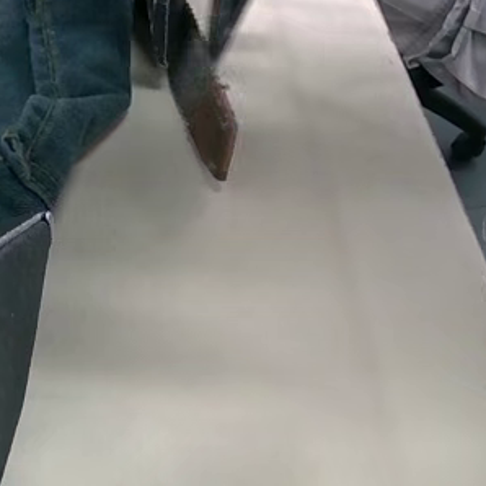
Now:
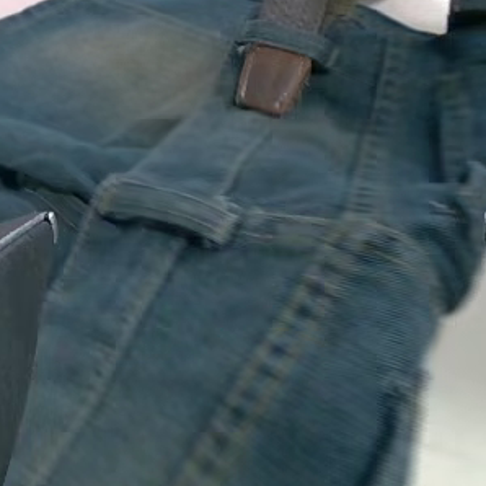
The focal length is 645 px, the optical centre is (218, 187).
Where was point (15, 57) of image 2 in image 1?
out of view
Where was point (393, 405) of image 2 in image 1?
out of view
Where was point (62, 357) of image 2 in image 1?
out of view
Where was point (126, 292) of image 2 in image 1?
out of view
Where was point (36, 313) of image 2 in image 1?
on the gripper
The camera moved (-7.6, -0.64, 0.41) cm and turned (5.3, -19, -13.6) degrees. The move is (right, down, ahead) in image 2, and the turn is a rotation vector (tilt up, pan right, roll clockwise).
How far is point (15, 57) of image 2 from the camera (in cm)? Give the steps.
Same point in image 1: out of view, so can't triangulate
Depth ≈ 37.0 cm
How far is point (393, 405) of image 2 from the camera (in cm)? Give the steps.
Same point in image 1: out of view, so can't triangulate
Depth ≈ 18.3 cm
